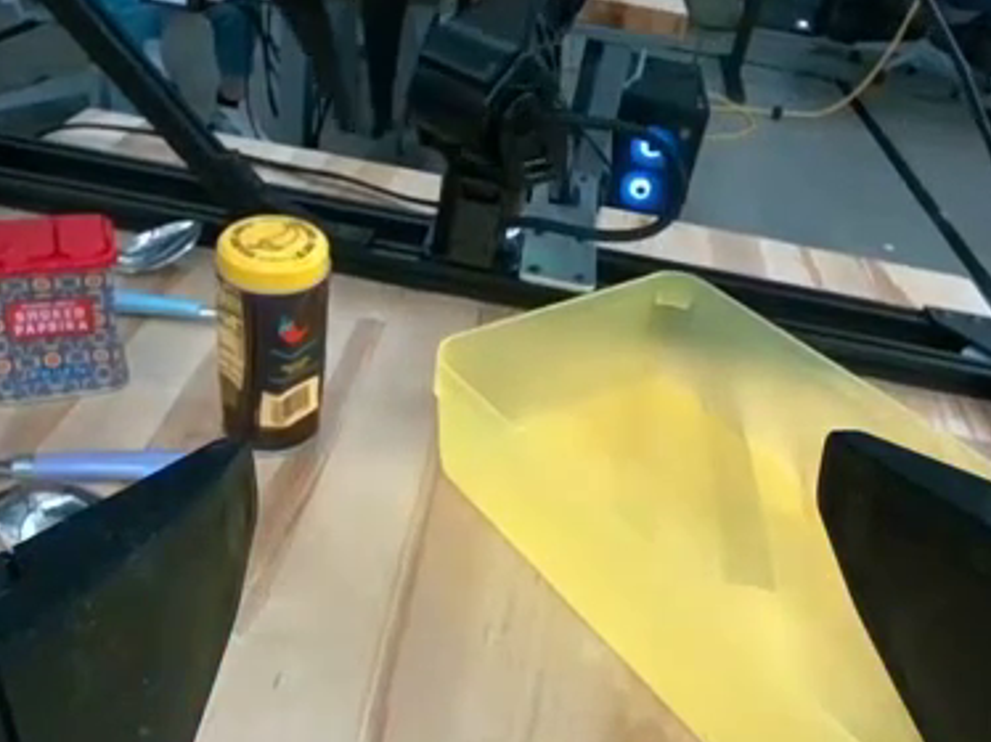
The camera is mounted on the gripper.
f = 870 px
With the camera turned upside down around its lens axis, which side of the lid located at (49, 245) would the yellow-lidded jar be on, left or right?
left
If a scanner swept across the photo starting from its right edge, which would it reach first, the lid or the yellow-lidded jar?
the yellow-lidded jar
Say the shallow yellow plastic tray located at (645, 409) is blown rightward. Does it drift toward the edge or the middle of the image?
the edge
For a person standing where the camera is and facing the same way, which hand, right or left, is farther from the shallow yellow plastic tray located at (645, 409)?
left
